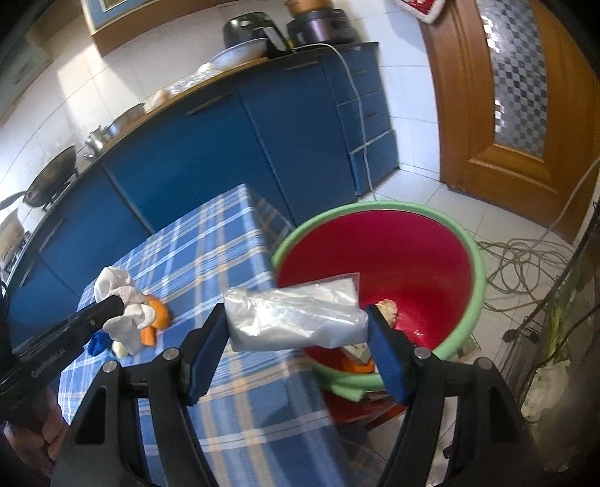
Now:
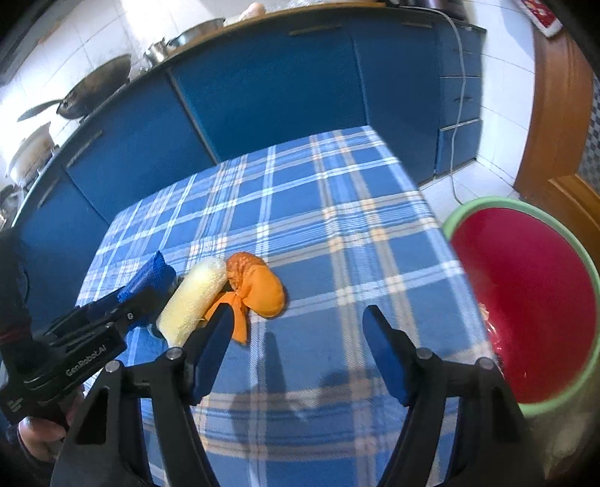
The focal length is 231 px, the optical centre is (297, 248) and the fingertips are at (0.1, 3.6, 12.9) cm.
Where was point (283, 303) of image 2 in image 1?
[168, 320]
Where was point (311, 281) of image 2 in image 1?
[184, 305]
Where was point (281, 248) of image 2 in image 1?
[173, 289]
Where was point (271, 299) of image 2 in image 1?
[160, 318]
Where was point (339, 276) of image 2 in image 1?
[197, 298]
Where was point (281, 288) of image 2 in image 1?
[167, 311]
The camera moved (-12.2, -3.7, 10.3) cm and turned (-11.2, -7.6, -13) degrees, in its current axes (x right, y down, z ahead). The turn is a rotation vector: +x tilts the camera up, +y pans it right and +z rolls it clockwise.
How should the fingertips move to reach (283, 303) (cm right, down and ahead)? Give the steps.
Match in image 1: (168, 320)
Lens distortion: too large to triangulate
Estimated depth: about 16.2 cm
Right of the camera = (x - centre x) * depth / focal length = (283 - 297) * 16.2 / 231 = -1.0 cm
Down from the camera = (y - centre y) * depth / focal length = (303 - 248) * 16.2 / 231 = 3.9 cm
From the fingertips = (right, down, depth) - fingertips = (-1.0, 3.9, 16.2) - (0.1, 3.6, 12.9) = (-1.1, 0.3, 3.3) cm
Would the fingertips close on that exact spot? no
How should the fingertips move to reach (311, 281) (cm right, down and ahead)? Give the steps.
Match in image 1: (184, 305)
Lens distortion: too large to triangulate
Estimated depth: about 17.7 cm
Right of the camera = (x - centre x) * depth / focal length = (311 - 297) * 17.7 / 231 = 1.1 cm
Down from the camera = (y - centre y) * depth / focal length = (281 - 248) * 17.7 / 231 = 2.5 cm
From the fingertips = (right, down, depth) - fingertips = (1.1, 2.5, 17.7) - (0.1, 3.6, 12.9) = (1.0, -1.1, 4.8) cm
Would the fingertips close on that exact spot? no
